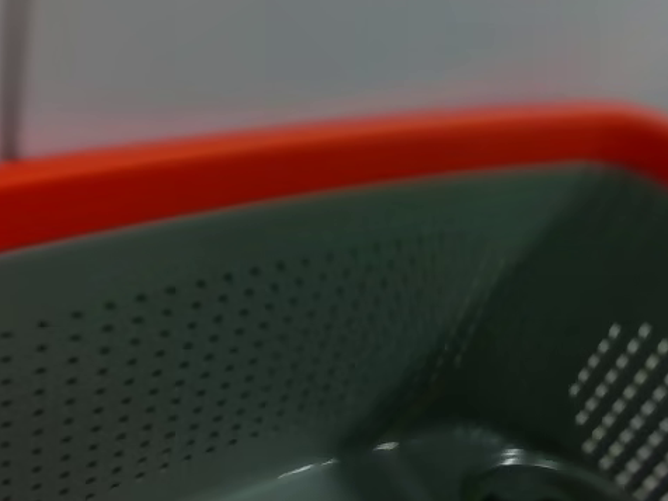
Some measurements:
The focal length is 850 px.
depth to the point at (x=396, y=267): 0.330 m.
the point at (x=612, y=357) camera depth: 0.386 m.
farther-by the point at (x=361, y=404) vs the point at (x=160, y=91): 0.168 m.
